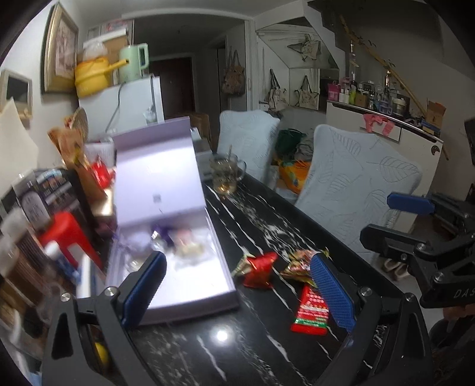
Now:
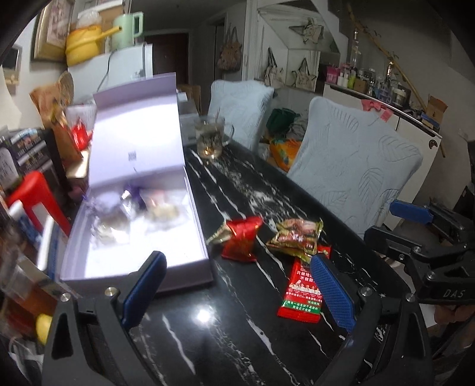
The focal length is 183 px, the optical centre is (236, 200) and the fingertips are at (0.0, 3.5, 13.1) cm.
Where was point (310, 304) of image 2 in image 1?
[318, 320]
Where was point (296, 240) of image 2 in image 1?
[305, 270]
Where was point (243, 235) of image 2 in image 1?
[262, 268]
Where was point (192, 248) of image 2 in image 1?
[218, 280]
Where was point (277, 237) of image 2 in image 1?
[289, 267]
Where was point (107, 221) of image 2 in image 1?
[140, 258]
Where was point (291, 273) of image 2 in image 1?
[302, 296]
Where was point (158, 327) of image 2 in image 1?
[193, 345]
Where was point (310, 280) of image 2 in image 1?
[317, 300]
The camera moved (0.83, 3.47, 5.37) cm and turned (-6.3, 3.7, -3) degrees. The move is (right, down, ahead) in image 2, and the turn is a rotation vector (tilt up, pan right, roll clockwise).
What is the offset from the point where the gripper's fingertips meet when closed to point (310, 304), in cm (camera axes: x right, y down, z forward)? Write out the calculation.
Match in image 1: (318, 320)
Lens distortion: too large to triangulate
Depth: about 19.9 cm
Right of the camera: about 9.8 cm
Down from the camera: about 13.7 cm
Offset = (right, down, depth) - fingertips = (9.8, 13.7, 19.9) - (0.0, 3.5, 13.1) = (9.8, 10.2, 6.8) cm
Would the fingertips close on that exact spot? no
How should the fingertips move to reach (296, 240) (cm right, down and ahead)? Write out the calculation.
Match in image 1: (305, 270)
Lens distortion: too large to triangulate
Depth: about 24.3 cm
Right of the camera: about 8.5 cm
Down from the camera: about 5.7 cm
Offset = (right, down, depth) - fingertips = (8.5, 5.7, 24.3) - (0.0, 3.5, 13.1) = (8.5, 2.2, 11.2) cm
Would the fingertips close on that exact spot? no
